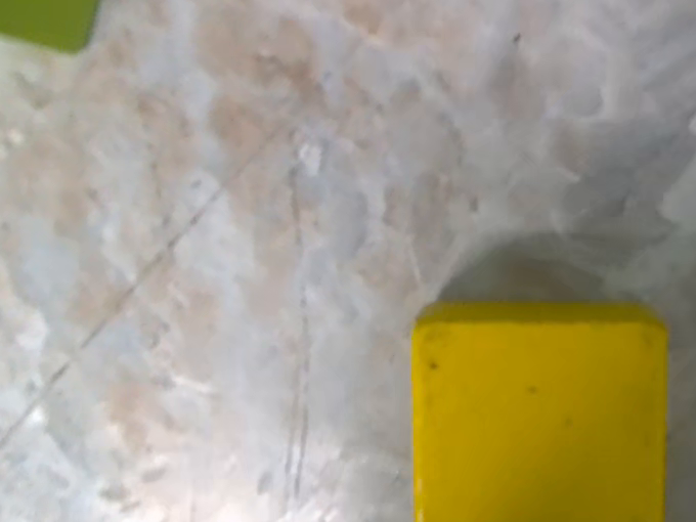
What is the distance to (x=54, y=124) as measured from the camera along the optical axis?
4.03 inches

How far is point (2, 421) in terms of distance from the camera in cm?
10.9

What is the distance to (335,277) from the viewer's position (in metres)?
0.095

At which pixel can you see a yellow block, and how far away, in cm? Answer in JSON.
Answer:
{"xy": [538, 468], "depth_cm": 7.5}

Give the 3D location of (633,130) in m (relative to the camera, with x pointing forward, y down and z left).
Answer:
(0.083, -0.016, -0.037)

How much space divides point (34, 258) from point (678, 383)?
88mm

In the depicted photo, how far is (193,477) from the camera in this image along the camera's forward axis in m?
0.103

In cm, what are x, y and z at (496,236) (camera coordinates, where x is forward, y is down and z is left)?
(8.9, -0.3, -2.0)

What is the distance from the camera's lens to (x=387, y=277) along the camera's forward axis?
0.093 metres

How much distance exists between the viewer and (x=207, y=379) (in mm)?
101

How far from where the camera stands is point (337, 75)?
92mm

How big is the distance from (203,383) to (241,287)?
0.045 ft

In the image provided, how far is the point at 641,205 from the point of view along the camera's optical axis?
0.083 meters

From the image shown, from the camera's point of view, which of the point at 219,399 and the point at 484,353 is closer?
the point at 484,353

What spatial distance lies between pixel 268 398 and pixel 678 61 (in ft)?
0.225

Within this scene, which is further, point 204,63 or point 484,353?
point 204,63
